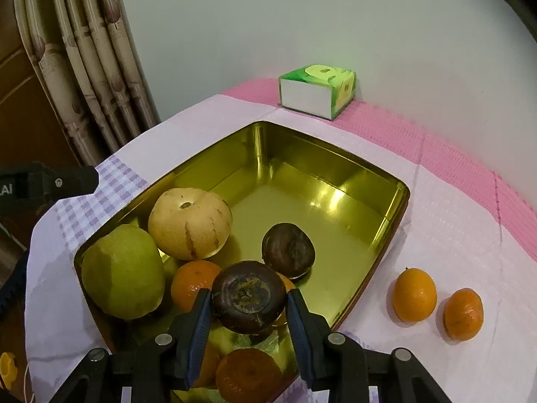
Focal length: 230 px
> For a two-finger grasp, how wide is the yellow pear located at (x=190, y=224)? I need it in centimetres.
about 6.4 centimetres
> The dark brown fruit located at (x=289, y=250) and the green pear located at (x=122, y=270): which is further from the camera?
the dark brown fruit
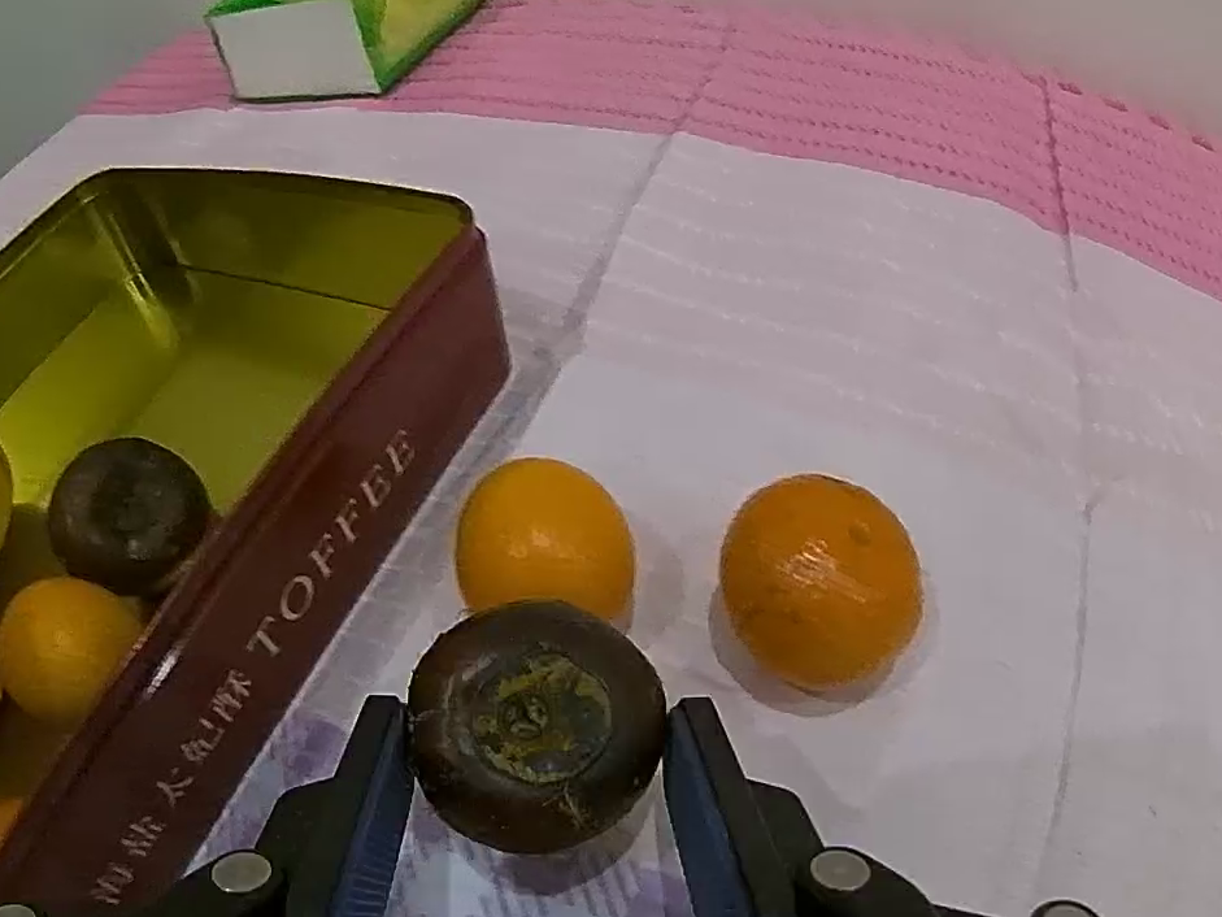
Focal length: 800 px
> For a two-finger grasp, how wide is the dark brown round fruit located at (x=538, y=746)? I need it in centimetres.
about 3.6 centimetres
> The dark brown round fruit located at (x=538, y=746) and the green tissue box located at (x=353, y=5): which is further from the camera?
the green tissue box
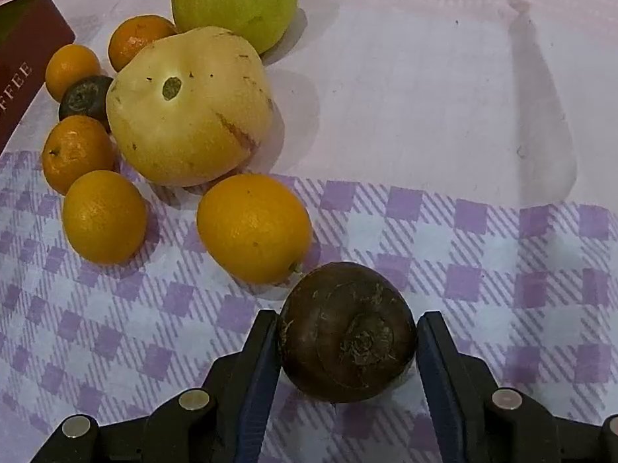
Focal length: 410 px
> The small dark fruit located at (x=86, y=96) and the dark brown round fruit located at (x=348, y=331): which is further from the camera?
the small dark fruit
